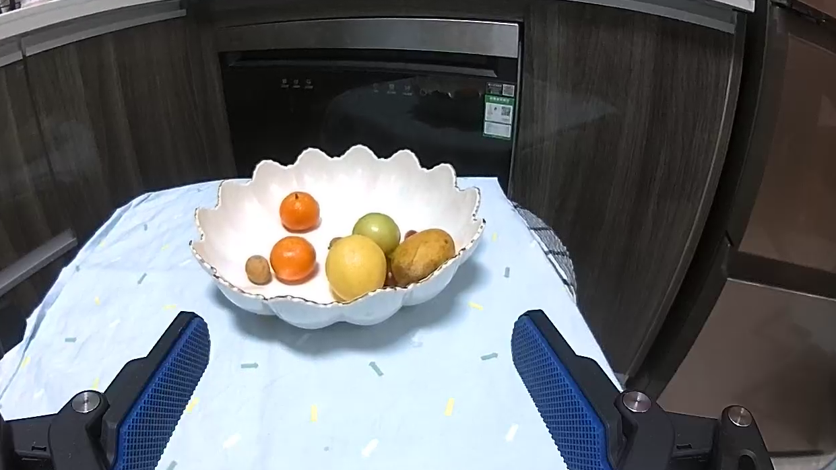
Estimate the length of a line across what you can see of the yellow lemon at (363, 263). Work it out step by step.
True size ≈ 5.4 cm
Endpoints: (326, 275), (385, 257)
Size in pixels = √((385 - 326)² + (275 - 257)²) = 62 px
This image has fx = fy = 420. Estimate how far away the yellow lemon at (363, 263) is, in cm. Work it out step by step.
Depth = focal length · true size / size in pixels = 420 · 5.4 / 62 = 36.6 cm
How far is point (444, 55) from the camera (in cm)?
58.6
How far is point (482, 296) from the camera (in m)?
0.370
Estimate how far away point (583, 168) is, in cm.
55.5
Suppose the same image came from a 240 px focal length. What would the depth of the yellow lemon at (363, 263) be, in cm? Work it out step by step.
Depth = focal length · true size / size in pixels = 240 · 5.4 / 62 = 20.9 cm
